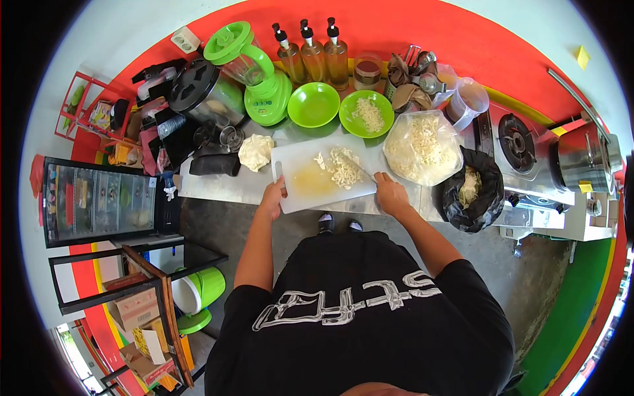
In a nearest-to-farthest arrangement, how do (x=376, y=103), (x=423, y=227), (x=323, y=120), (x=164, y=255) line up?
(x=423, y=227) < (x=376, y=103) < (x=323, y=120) < (x=164, y=255)

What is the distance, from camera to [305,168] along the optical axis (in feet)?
1.997

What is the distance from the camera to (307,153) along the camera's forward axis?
615mm

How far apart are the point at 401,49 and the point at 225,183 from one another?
0.765 meters

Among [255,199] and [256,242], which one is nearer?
[256,242]

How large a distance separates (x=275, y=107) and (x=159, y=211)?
58.70 inches

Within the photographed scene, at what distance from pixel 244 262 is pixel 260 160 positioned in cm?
35.2

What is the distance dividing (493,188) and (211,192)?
98.9 cm

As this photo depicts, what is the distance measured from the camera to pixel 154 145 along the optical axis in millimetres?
527

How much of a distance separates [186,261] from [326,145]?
71.23 inches

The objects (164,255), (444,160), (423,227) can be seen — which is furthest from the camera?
(164,255)

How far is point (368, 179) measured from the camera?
627 millimetres

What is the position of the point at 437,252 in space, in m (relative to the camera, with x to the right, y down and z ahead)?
(0.242, 0.116, 0.399)

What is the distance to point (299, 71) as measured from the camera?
567mm

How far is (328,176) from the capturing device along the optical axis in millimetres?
614

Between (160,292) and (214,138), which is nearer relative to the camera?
(214,138)

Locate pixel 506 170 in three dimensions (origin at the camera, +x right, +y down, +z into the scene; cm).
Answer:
(60.0, -10.2, 48.7)

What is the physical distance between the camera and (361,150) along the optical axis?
0.638 meters

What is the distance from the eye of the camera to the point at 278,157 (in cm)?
60.9

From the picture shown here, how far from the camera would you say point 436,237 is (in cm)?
41.4

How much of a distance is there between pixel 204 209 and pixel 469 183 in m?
1.771

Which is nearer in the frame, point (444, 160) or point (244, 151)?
point (444, 160)

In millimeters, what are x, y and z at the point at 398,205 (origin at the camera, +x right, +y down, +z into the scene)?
(183, 12, 521)
